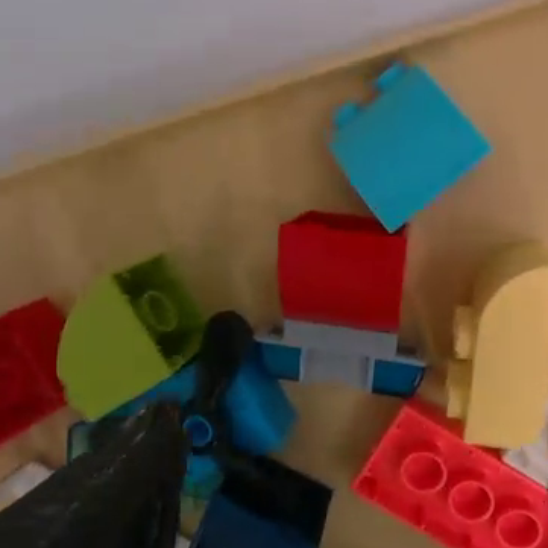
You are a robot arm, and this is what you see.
- Looking from the bottom of the picture upward, is the pinkish-red brick at x=465, y=491 seen later than the curved yellow block at x=518, y=346?
= no
- If the pinkish-red brick at x=465, y=491 gets towed away from the middle of the image, which side goes last, left or right?
= left
